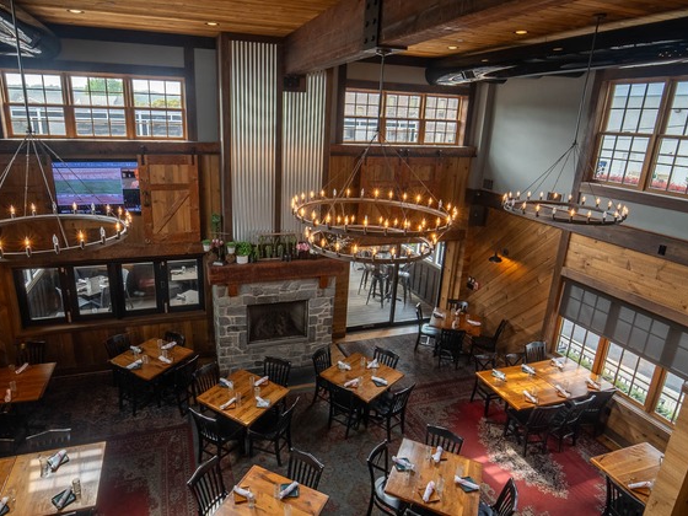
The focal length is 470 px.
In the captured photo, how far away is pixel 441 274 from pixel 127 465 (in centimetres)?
794

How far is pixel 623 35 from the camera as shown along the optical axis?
5.24m

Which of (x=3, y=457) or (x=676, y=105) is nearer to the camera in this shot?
(x=3, y=457)

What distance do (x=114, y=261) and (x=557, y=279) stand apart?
807 centimetres

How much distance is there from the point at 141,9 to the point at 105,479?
6.26 meters

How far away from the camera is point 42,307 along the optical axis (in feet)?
27.3

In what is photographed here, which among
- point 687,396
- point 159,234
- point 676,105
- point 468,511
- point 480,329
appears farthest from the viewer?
point 480,329

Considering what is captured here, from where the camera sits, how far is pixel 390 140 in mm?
9931

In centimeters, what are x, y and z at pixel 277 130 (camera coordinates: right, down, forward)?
(-120, -226, 821)

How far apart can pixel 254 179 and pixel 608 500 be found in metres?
7.03

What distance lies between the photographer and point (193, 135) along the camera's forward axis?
8.24 meters

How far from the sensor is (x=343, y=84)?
9060 mm

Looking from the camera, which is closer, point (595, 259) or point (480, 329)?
point (595, 259)

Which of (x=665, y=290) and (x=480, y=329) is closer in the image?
(x=665, y=290)

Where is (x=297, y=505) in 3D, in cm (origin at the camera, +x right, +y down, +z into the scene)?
(-50, 261, 491)

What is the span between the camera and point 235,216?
844 centimetres

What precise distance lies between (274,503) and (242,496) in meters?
0.35

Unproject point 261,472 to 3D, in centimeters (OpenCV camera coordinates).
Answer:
(-97, 248, 535)

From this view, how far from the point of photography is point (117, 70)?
7.59 meters

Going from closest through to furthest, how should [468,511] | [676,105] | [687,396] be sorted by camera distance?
1. [687,396]
2. [468,511]
3. [676,105]

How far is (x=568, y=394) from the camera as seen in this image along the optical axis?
7459mm

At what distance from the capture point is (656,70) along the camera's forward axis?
701cm

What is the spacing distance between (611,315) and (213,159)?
286 inches
